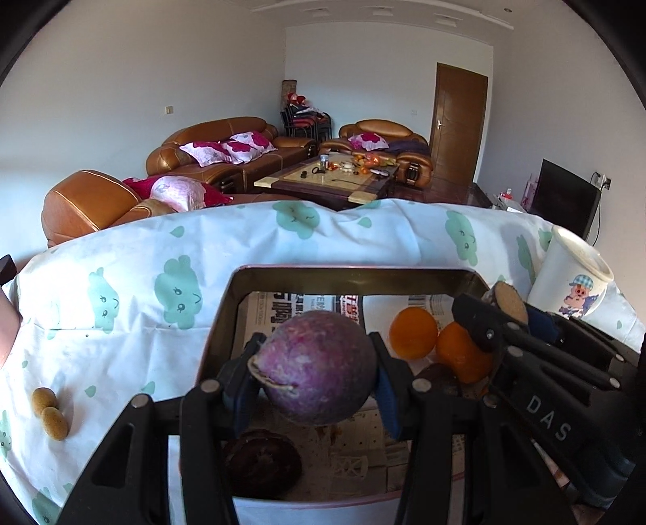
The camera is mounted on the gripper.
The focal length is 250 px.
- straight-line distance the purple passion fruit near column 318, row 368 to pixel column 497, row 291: 10.8cm
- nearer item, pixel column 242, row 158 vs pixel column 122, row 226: pixel column 122, row 226
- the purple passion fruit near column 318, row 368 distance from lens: 8.1cm
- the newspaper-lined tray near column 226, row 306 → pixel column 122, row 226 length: 16.8cm
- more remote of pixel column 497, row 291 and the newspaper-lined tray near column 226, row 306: the newspaper-lined tray near column 226, row 306
